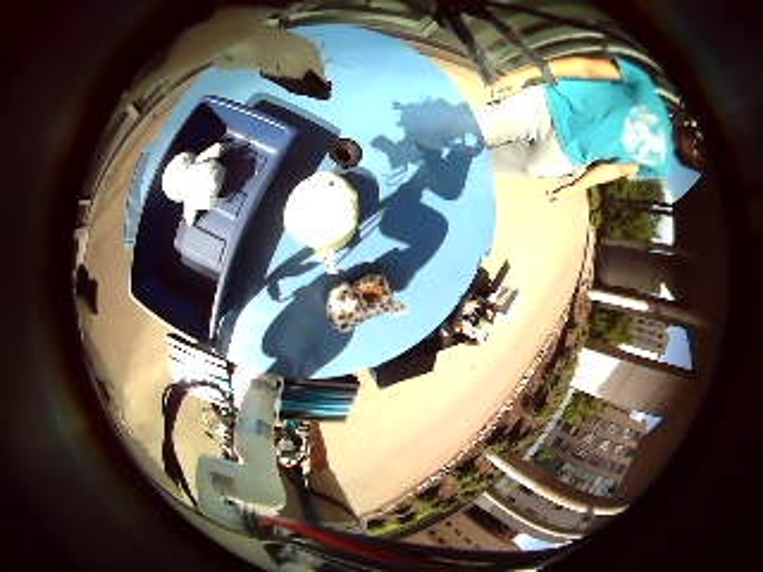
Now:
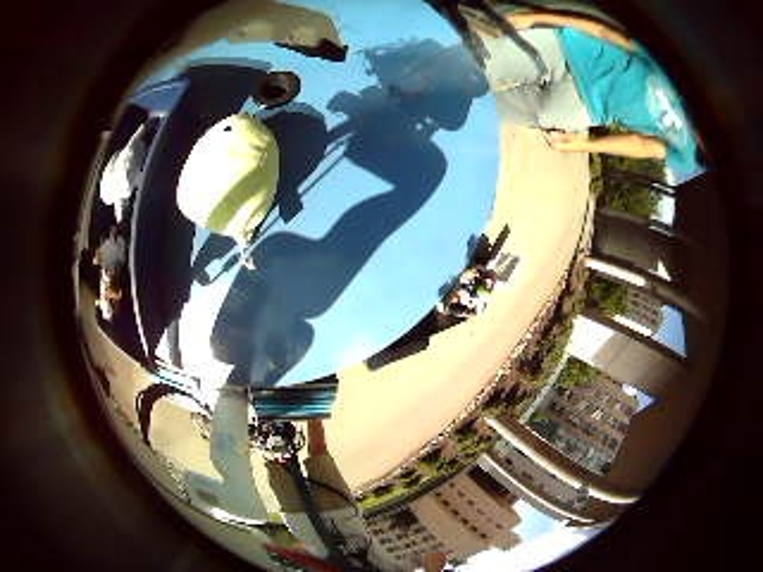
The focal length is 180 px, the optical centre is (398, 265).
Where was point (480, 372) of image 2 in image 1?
[482, 408]
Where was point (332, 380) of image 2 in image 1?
[352, 380]
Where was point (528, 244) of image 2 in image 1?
[527, 278]
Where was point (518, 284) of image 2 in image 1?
[519, 317]
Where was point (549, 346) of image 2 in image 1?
[554, 380]
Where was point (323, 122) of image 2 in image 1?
[375, 183]
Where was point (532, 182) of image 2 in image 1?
[530, 220]
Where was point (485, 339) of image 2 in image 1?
[487, 372]
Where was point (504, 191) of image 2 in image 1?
[503, 230]
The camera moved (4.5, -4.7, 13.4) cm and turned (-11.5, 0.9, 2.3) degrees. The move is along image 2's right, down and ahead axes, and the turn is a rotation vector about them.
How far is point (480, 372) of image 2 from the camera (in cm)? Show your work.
In image 1: (482, 408)
Lens distortion: too large to triangulate
Depth ≈ 302.6 cm
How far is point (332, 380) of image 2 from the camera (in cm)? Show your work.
In image 1: (352, 380)
Lens distortion: too large to triangulate
Depth ≈ 42.0 cm
